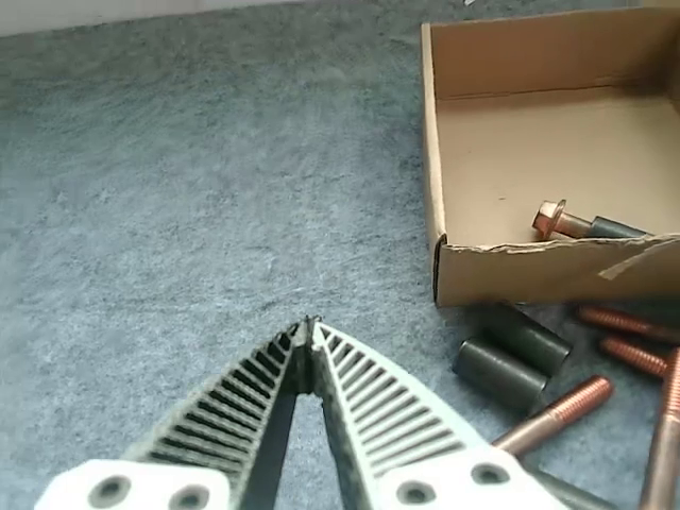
what depth is the box at pixel [434, 171] at
(Unit: cm) Round it.
Around 20 cm.
How far away from the viewer does the point at [640, 392] sit, in cm? Round it.
I'd estimate 19 cm.
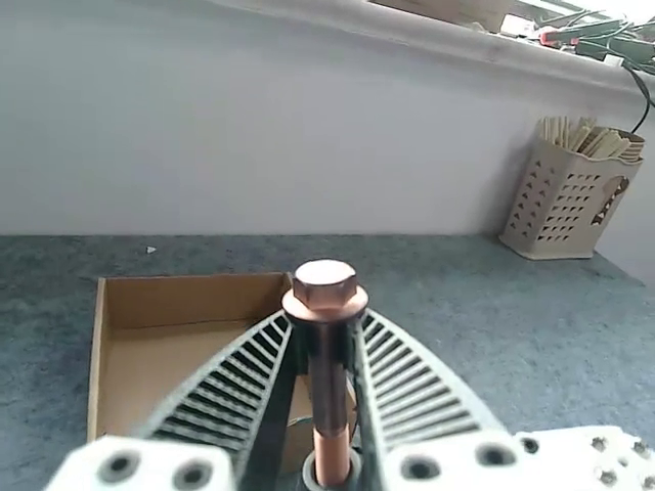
what depth is the point at [125, 163] at
(Unit: cm) Round it.
Around 45 cm.
How far away from the viewer does the point at [176, 350] sit, in cm? Round it.
I'd estimate 36 cm.
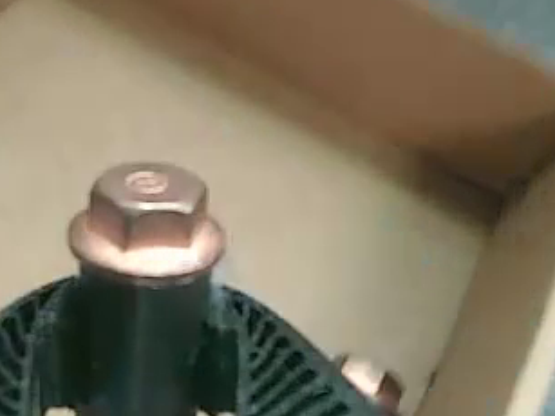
what depth is the point at [223, 13] at
(Unit: cm) Round it.
Around 21 cm.
How far away from the viewer does the point at [463, 245] sit, in cm? Round it.
I'd estimate 21 cm.
